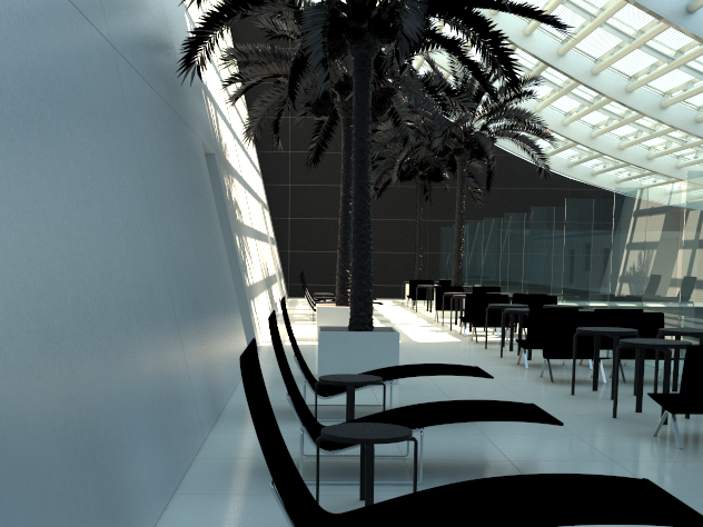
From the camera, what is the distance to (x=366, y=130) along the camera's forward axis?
12.5 meters

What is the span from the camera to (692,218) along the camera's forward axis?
1203cm

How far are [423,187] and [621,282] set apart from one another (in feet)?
63.9

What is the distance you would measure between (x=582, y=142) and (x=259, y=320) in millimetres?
16128

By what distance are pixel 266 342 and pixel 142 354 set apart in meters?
11.2

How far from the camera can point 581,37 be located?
22.7 m

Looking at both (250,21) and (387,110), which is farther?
(250,21)

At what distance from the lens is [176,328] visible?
7.92m

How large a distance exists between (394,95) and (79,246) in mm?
13578

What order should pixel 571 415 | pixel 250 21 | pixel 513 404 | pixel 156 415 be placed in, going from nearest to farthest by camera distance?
pixel 156 415 → pixel 513 404 → pixel 571 415 → pixel 250 21

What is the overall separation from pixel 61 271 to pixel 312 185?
32.5 meters

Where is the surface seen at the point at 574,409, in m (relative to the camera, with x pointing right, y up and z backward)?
(2.34, -1.53, -10.08)

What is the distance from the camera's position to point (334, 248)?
37084 mm

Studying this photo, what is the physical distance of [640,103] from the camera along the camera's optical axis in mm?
24688

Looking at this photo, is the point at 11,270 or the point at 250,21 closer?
the point at 11,270

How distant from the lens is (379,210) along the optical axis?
122ft

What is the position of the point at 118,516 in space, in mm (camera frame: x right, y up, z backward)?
(-1158, -1250, -4688)

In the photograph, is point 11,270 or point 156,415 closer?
point 11,270

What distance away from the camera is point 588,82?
970 inches

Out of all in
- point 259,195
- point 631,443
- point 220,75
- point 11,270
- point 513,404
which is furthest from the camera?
point 259,195

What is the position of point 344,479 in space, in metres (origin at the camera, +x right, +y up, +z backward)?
(-0.05, -1.52, -6.70)

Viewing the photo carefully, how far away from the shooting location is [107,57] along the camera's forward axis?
300 inches

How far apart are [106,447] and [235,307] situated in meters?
8.94
